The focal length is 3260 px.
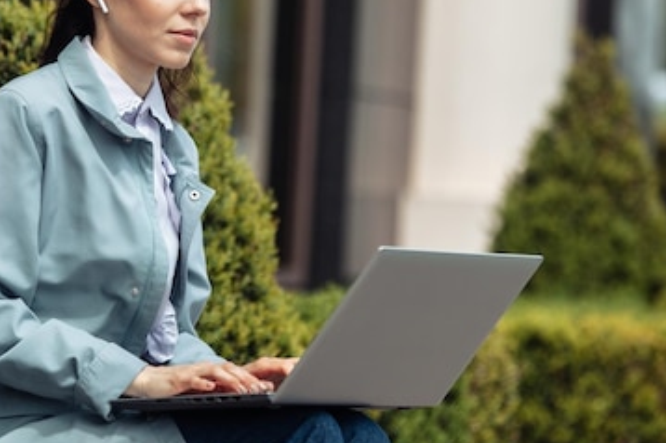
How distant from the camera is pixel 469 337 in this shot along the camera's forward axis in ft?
21.7

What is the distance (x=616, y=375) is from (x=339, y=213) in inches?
181

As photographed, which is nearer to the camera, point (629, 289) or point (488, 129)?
point (629, 289)

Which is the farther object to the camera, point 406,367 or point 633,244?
point 633,244

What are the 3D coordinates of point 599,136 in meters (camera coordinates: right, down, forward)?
(1.27, -0.40, 15.50)

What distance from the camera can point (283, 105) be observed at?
17320 millimetres

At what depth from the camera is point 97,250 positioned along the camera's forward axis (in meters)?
6.40

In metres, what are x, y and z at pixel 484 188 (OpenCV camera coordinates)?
(0.86, -0.18, 18.54)

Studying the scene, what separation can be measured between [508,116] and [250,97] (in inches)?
85.8

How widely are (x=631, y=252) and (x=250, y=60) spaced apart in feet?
8.89

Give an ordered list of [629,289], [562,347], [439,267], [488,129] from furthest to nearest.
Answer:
[488,129]
[629,289]
[562,347]
[439,267]

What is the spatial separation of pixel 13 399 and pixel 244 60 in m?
10.7

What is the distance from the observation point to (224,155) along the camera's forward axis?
349 inches

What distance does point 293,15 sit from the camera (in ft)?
56.7

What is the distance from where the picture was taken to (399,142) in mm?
17990

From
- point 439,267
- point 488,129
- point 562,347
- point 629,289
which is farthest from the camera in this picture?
point 488,129

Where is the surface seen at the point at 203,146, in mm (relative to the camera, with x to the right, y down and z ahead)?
(-347, -202, 8754)

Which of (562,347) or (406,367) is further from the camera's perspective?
(562,347)

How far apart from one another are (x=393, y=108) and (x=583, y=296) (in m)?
2.88

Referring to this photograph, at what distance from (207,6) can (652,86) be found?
17291 millimetres

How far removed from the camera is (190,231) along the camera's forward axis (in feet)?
22.4

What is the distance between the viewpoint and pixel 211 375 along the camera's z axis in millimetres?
6135

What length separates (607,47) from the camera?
15.7 meters
